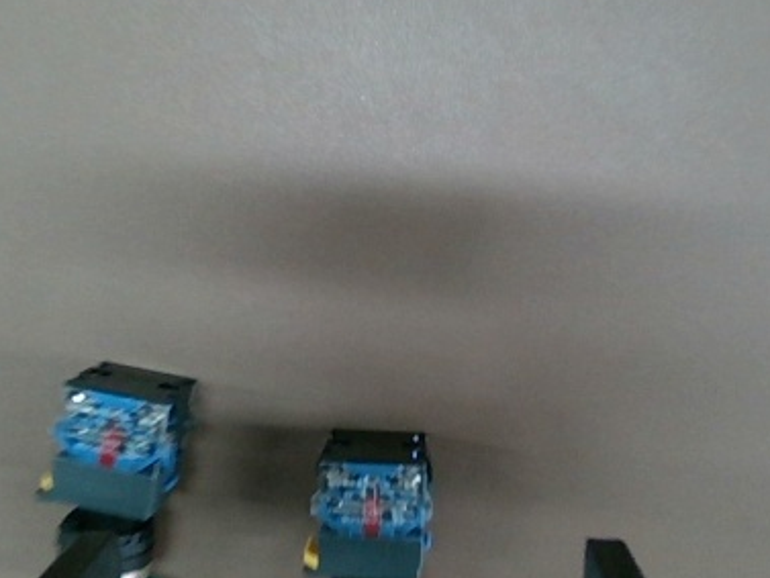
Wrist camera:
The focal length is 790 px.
remaining stroke from fingertips to the green button seen at (x=119, y=483) (centimetres) = 7.6
fingertip approach offset of the red button seen at (x=368, y=566) (centimetres) = 7.4
the green button seen at (x=119, y=483) lateral displacement from the fingertips (centimetres) = 7.7 left
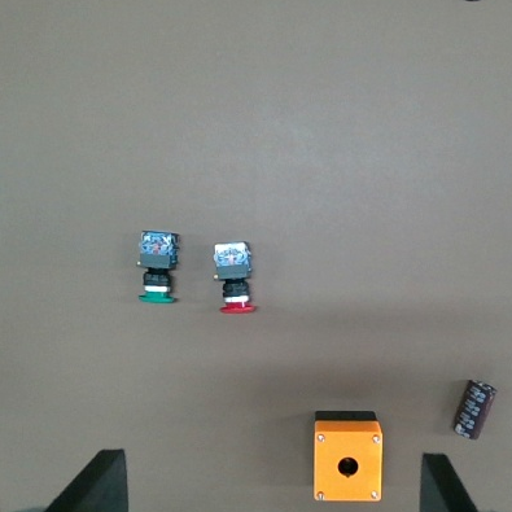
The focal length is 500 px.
remaining stroke from fingertips to the green-capped button seen at (x=156, y=270) (centimetres) = 39.7
the green-capped button seen at (x=156, y=270) lateral displacement from the fingertips (centimetres) = 15.7 left
